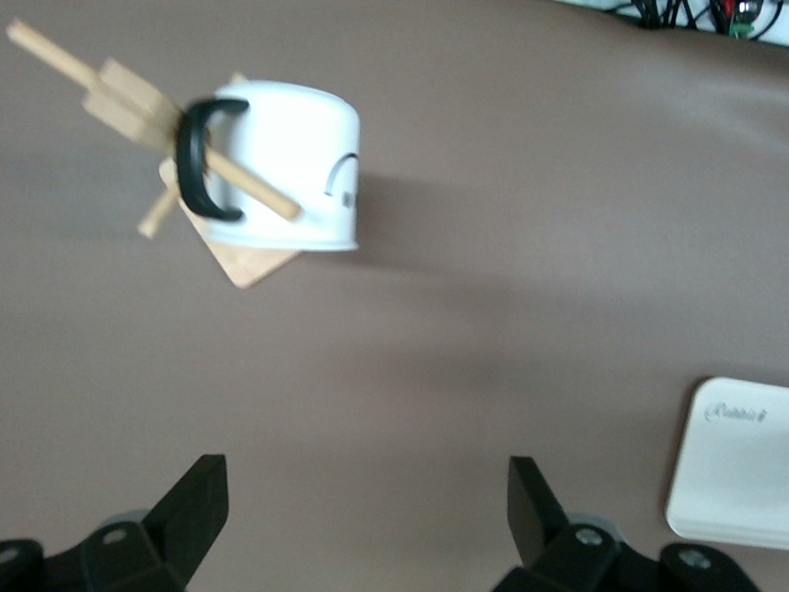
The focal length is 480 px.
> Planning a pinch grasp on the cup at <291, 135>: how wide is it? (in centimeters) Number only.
9.3
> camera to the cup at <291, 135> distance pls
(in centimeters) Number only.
23.7
